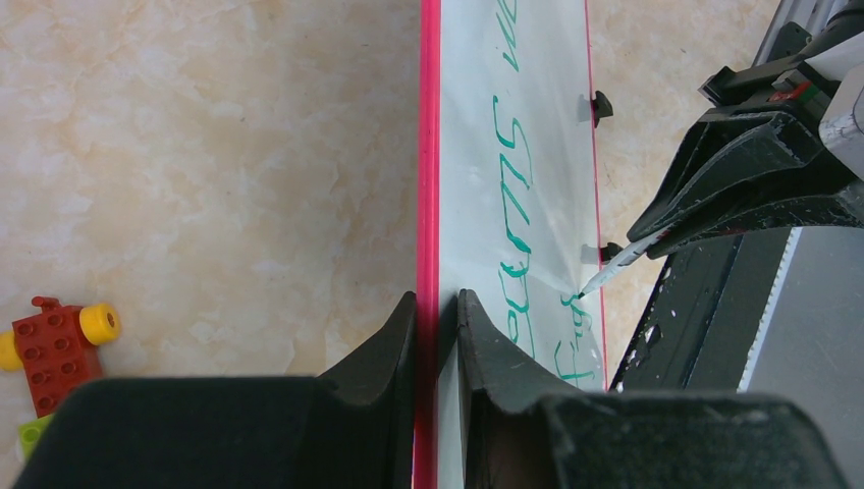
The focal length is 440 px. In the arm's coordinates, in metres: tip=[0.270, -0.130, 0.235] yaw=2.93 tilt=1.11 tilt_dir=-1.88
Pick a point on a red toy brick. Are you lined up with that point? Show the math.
Red toy brick: at (55, 348)
Spot straight below the gripper: (439, 301)
Offset right in the image ≈ -0.210 m
Offset up in the image ≈ -0.018 m
Image right, in the arm's axes = (cos(yaw), sin(yaw)) = (cos(2.93), sin(2.93)) = (-0.978, 0.210)
Image up, in the arm's axes = (-sin(yaw), cos(yaw)) = (-0.210, -0.978)
Move = offset right · image right + offset up · image up = -0.210 · (-0.978, 0.210) + (-0.018) · (-0.210, -0.978) = (0.209, -0.026) m
Goal = tip + move = (0.270, -0.130) + (0.209, -0.026) = (0.479, -0.156) m
Distance to move = √(0.209² + (-0.026)²) = 0.211 m
Lined up (within 0.02 m)? 0.211 ≥ 0.02, so no
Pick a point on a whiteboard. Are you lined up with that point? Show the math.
Whiteboard: at (517, 183)
Spot straight below the gripper: (439, 301)
Offset right in the image ≈ 0.046 m
Offset up in the image ≈ 0.061 m
Image right, in the arm's axes = (cos(yaw), sin(yaw)) = (cos(2.93), sin(2.93)) = (-0.978, 0.210)
Image up, in the arm's axes = (-sin(yaw), cos(yaw)) = (-0.210, -0.978)
Move = offset right · image right + offset up · image up = 0.046 · (-0.978, 0.210) + 0.061 · (-0.210, -0.978) = (-0.058, -0.050) m
Goal = tip + move = (0.270, -0.130) + (-0.058, -0.050) = (0.212, -0.180) m
Distance to move = √((-0.058)² + (-0.050)²) = 0.077 m
Lined up (within 0.02 m)? 0.077 ≥ 0.02, so no
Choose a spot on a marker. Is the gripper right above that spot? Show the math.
Marker: at (637, 249)
Spot straight below the gripper: (439, 301)
Offset right in the image ≈ 0.144 m
Offset up in the image ≈ 0.045 m
Image right, in the arm's axes = (cos(yaw), sin(yaw)) = (cos(2.93), sin(2.93)) = (-0.978, 0.210)
Image up, in the arm's axes = (-sin(yaw), cos(yaw)) = (-0.210, -0.978)
Move = offset right · image right + offset up · image up = 0.144 · (-0.978, 0.210) + 0.045 · (-0.210, -0.978) = (-0.150, -0.014) m
Goal = tip + move = (0.270, -0.130) + (-0.150, -0.014) = (0.120, -0.144) m
Distance to move = √((-0.150)² + (-0.014)²) = 0.151 m
Lined up (within 0.02 m)? 0.151 ≥ 0.02, so no
